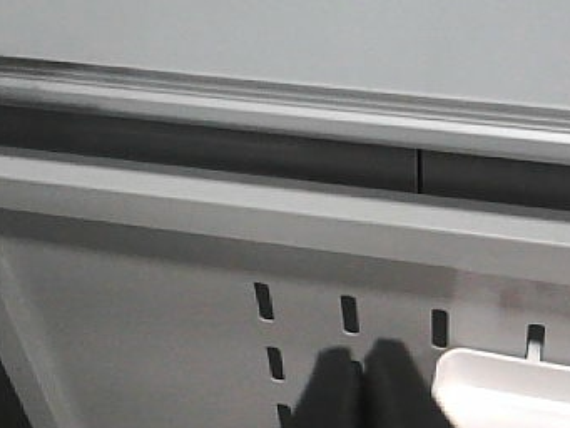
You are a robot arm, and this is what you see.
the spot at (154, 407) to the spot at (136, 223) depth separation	10.4 cm.
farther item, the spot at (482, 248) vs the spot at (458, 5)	The spot at (482, 248).
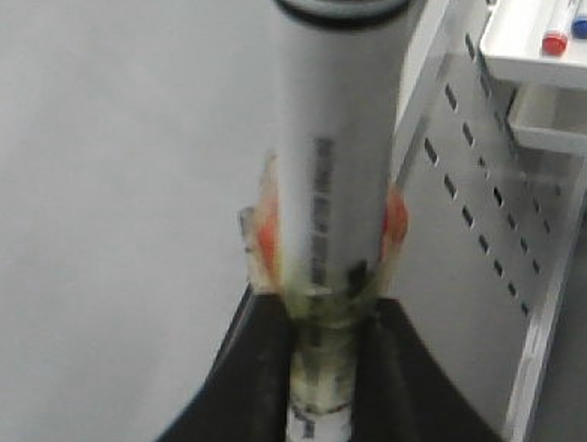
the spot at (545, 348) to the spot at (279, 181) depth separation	55.6 cm.
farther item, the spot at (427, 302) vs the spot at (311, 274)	The spot at (427, 302).
